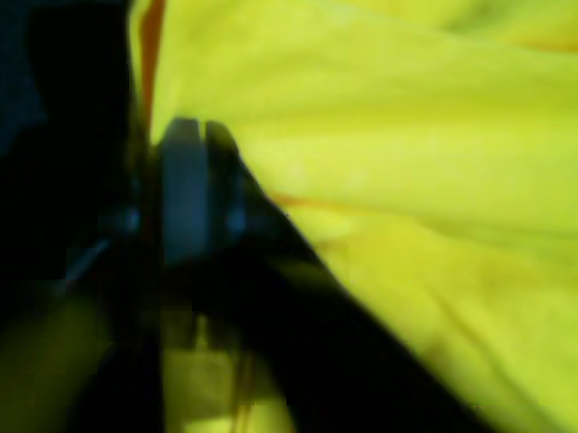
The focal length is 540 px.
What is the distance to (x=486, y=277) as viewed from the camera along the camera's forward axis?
0.548 feet

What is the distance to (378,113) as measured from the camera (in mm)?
151

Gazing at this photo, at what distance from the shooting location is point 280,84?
14.1 centimetres

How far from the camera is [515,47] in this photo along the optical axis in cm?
16.6

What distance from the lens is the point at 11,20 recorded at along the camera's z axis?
0.417ft

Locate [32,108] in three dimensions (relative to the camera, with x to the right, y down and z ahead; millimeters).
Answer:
(-66, -28, 128)

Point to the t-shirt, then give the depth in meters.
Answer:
(466, 135), 0.158 meters

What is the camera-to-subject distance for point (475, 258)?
0.548ft

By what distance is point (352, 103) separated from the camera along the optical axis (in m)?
0.15

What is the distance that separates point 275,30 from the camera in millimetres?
140

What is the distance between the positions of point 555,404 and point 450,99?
0.299 ft

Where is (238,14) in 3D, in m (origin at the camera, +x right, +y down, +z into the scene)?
(-0.013, -0.051, 0.135)

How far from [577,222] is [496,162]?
0.103 ft

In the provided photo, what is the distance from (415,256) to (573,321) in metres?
0.05

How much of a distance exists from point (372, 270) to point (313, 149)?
1.52 inches
